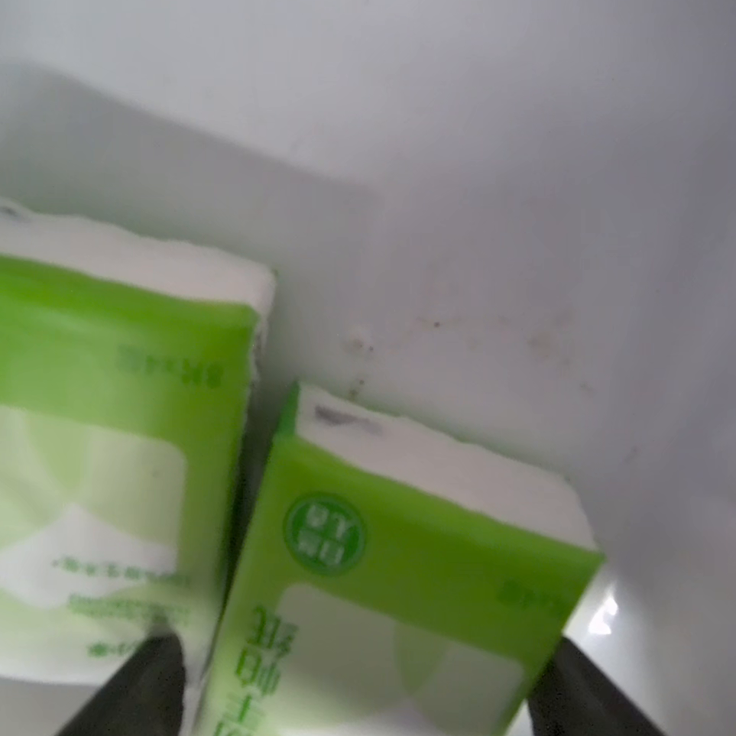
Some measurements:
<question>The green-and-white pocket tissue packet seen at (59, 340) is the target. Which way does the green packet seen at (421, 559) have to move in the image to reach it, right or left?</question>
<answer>left</answer>
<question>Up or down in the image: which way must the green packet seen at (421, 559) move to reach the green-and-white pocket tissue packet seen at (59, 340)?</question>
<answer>up</answer>
